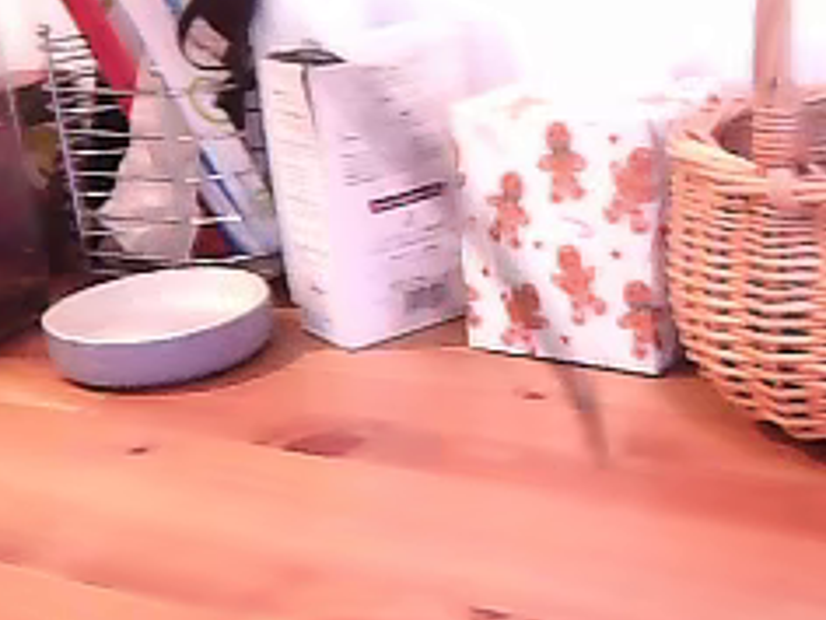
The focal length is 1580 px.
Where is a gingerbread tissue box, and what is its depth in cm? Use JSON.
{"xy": [558, 173], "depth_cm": 74.4}
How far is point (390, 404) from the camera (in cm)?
77.6
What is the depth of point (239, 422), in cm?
77.6
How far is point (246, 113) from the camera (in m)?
0.897
